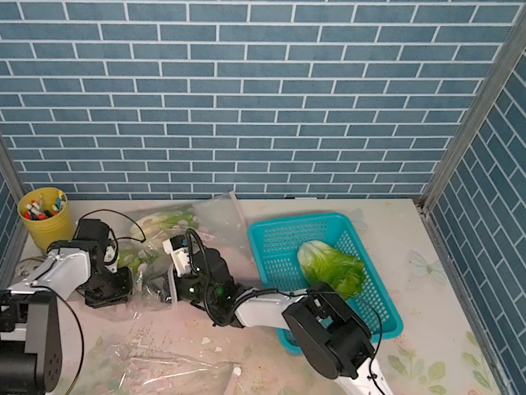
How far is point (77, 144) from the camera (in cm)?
112.1
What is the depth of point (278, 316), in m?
0.684
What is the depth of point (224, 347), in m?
0.947
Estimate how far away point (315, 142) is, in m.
1.120
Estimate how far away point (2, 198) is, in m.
1.155
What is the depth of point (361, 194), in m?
1.260
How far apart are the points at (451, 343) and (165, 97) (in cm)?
87.7
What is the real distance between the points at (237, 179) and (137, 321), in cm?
49.8
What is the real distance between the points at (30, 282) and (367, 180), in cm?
98.6
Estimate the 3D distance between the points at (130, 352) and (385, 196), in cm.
87.0
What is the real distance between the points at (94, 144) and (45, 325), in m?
0.711
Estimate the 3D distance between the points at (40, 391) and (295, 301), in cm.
38.9
